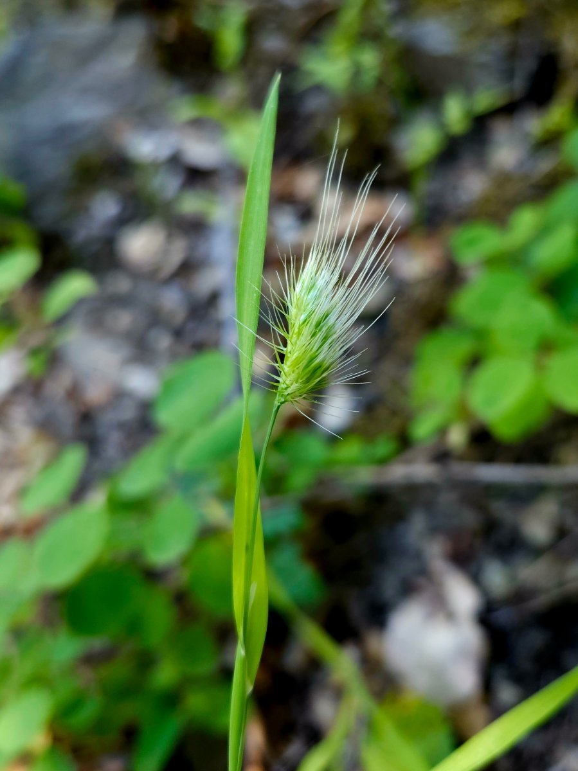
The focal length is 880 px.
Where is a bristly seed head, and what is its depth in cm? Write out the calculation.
Location: (327, 300)
Edges: (297, 406), (369, 175)
Apparent size = sqrt((369 - 297)^2 + (406 - 175)^2) = 242 px
Real size: about 4.2 cm
Distance = focal length * real size / apparent size = 880 * 4.2 / 242 = 15.3 cm
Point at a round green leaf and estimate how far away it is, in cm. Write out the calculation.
Location: (69, 546)
Edges: (38, 585), (103, 504)
Apparent size = sqrt((103 - 38)^2 + (585 - 504)^2) = 104 px
Real size: about 2.7 cm
Distance = focal length * real size / apparent size = 880 * 2.7 / 104 = 22.8 cm
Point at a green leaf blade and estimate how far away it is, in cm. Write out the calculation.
Location: (254, 236)
Edges: (245, 398), (277, 74)
Apparent size = sqrt((277 - 245)^2 + (398 - 74)^2) = 326 px
Real size: about 5.4 cm
Distance = focal length * real size / apparent size = 880 * 5.4 / 326 = 14.6 cm
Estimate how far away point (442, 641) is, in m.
0.283
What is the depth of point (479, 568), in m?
0.303
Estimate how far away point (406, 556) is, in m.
0.317
